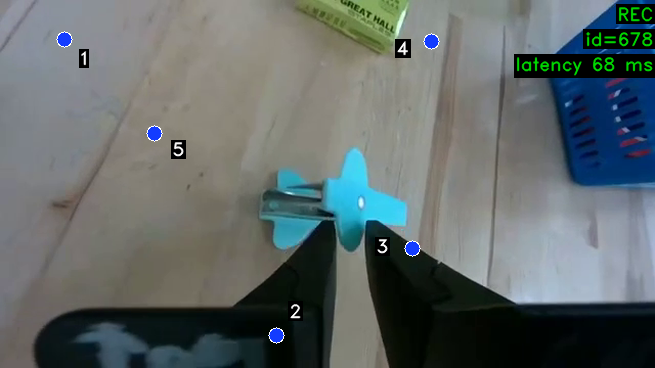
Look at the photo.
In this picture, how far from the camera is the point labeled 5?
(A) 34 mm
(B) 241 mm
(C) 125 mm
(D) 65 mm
C
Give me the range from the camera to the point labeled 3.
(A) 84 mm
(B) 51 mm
A
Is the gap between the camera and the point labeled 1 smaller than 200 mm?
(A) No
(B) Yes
B
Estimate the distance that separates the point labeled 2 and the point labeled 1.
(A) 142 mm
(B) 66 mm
A
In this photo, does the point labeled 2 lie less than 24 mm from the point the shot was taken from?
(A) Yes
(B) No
B
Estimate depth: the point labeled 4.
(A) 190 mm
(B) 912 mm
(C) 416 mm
A
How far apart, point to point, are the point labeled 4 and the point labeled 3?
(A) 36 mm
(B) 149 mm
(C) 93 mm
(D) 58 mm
B
